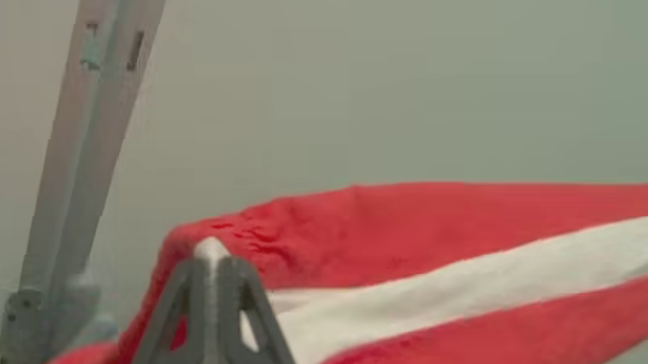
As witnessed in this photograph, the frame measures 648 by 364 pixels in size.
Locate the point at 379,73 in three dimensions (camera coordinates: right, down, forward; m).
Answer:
(0.054, -0.111, 0.654)

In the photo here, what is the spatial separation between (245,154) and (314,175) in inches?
3.90

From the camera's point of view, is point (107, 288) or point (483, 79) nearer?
point (107, 288)

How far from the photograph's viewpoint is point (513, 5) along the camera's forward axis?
0.718 meters

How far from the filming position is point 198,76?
0.532 metres

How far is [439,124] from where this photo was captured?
74.9 centimetres

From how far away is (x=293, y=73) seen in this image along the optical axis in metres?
0.592

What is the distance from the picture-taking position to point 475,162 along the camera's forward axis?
827 mm

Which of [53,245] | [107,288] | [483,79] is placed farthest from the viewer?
[483,79]

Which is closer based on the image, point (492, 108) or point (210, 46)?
point (210, 46)

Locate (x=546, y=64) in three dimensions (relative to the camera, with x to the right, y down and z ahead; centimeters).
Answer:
(26.4, -14.0, 80.3)

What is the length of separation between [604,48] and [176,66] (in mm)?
589

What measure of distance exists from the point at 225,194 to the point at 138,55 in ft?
0.599

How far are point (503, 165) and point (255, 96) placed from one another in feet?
1.373

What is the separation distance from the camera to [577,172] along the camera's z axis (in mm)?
975

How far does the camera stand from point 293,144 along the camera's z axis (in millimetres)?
635

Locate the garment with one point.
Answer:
(485, 312)

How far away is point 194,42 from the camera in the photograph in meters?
0.513
